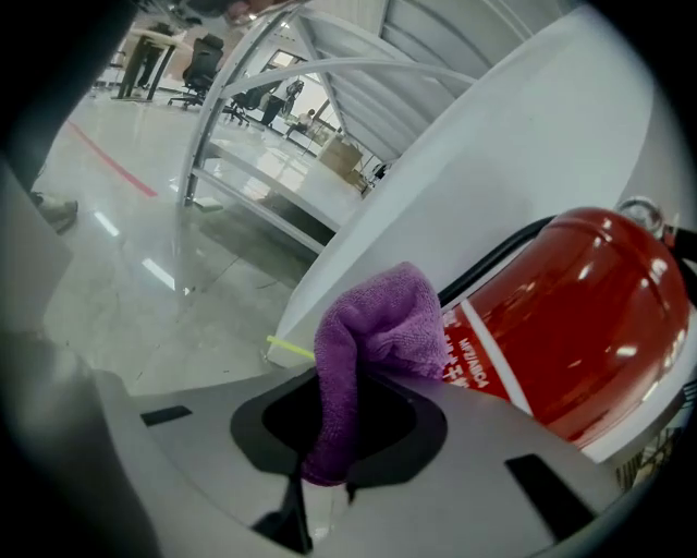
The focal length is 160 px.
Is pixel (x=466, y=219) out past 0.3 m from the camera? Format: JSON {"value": false}
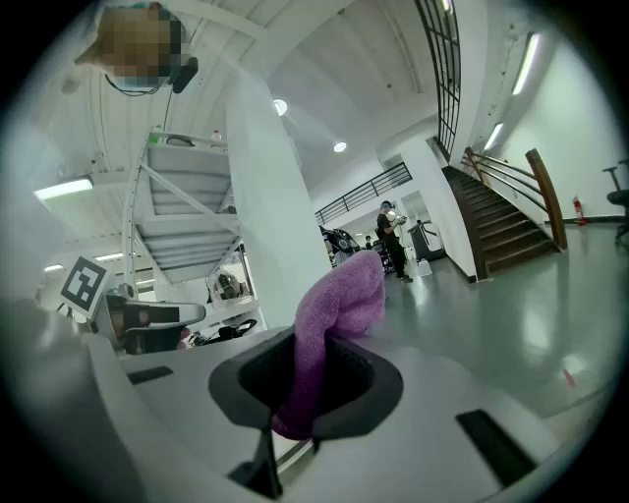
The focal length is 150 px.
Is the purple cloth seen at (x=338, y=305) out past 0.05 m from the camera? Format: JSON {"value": true}
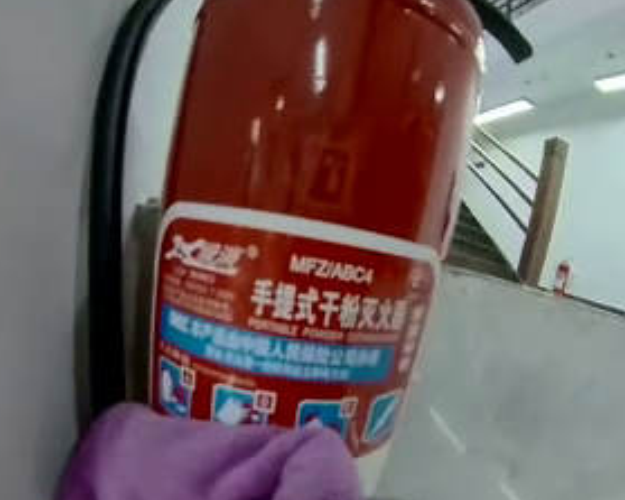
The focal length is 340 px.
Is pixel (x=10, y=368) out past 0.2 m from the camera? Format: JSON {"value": false}
